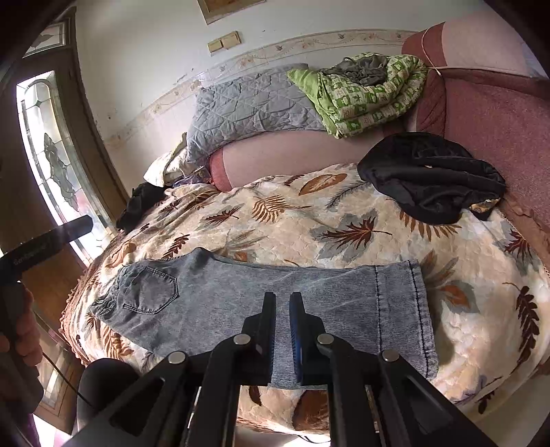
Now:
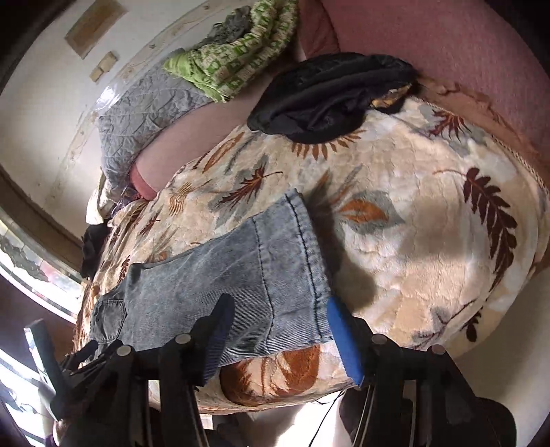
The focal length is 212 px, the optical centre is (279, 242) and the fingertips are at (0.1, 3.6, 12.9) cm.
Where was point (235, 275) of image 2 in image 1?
[352, 313]
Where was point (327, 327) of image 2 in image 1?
[433, 372]
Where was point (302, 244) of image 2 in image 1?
[416, 306]
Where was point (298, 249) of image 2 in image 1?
[412, 309]
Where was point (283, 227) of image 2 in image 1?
[402, 287]
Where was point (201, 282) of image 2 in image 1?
[308, 305]
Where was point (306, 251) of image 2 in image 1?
[419, 313]
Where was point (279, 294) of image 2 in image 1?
[391, 340]
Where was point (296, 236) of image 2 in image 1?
[413, 299]
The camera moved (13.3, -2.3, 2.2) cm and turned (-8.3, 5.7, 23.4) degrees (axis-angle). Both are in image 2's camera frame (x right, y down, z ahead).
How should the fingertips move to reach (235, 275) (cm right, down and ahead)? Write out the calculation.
Match in image 1: (352, 313)
Lens distortion: too large to triangulate
Depth by eye ≈ 23.5 cm
Right of the camera ≈ -5.0 cm
Down from the camera ≈ 3.8 cm
From the fingertips = (right, down, depth) - fingertips = (-5.0, 3.8, 23.5) - (0.1, 3.6, 12.9) = (-5.1, 0.2, 10.6) cm
If I closed now, would that point be between the fingertips? no
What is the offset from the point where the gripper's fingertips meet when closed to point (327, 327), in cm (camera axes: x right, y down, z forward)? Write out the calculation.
Match in image 1: (433, 372)
Lens distortion: too large to triangulate
Depth by eye ≈ 13.9 cm
Right of the camera ≈ 3.4 cm
Down from the camera ≈ 6.0 cm
From the fingertips = (right, down, depth) - fingertips = (3.4, 6.0, 13.9) - (0.1, 3.6, 12.9) = (3.3, 2.4, 1.0) cm
If I closed now, would that point be between the fingertips? no
